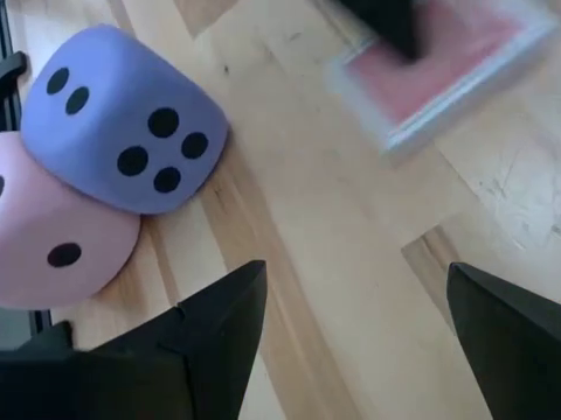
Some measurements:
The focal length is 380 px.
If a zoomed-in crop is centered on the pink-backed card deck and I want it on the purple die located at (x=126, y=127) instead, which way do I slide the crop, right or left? left
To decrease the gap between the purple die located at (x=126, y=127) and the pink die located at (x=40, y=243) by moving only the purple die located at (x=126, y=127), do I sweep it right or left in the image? left
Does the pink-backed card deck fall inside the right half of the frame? yes
